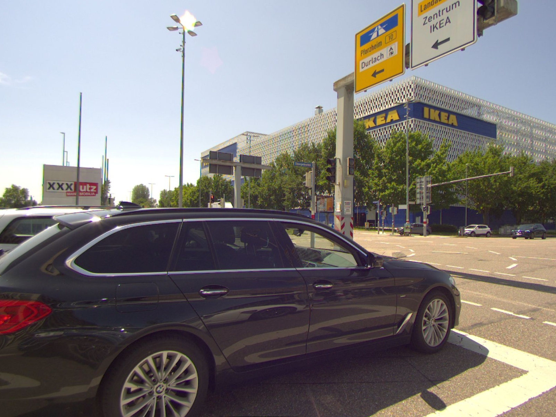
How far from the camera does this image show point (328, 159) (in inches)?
447

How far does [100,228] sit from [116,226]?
3.8 inches

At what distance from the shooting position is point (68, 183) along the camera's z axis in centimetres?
3206

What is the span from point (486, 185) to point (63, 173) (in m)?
55.7

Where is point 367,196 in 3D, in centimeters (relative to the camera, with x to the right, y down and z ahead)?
(1419, -184, 5568)

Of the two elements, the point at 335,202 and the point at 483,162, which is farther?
the point at 483,162

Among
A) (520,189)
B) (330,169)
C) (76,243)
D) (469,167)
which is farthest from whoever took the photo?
(520,189)

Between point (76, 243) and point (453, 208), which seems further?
point (453, 208)

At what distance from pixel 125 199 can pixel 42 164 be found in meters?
35.4

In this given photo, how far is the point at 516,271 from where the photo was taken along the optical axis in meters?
9.25

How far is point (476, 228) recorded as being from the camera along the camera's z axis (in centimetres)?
4518

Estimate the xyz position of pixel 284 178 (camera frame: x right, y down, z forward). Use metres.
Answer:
(1.30, -6.44, 76.17)

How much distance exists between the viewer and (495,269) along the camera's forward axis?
31.2 ft

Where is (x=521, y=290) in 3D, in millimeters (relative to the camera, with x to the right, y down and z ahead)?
(4709, 1530, 6878)

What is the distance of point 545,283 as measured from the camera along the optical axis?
768 cm

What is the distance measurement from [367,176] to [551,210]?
41.6m

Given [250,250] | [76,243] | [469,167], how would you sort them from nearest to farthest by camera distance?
[76,243]
[250,250]
[469,167]

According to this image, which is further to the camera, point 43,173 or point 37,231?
point 43,173

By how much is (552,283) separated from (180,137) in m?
20.7

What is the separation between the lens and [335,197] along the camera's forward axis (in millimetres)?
11562

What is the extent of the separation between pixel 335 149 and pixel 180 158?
14214 mm

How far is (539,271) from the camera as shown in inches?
361

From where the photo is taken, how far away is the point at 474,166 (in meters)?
52.4
